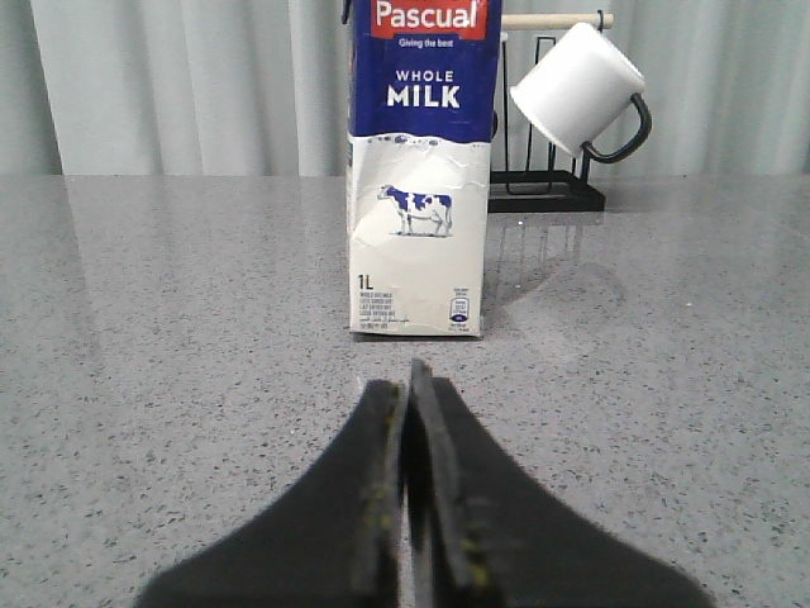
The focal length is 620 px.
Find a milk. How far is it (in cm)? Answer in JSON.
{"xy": [423, 53], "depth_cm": 29.9}
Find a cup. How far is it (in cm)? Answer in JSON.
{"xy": [584, 81], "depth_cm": 53.2}
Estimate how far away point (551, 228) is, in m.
0.557
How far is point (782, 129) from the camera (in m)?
0.763
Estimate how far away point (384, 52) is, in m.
0.299
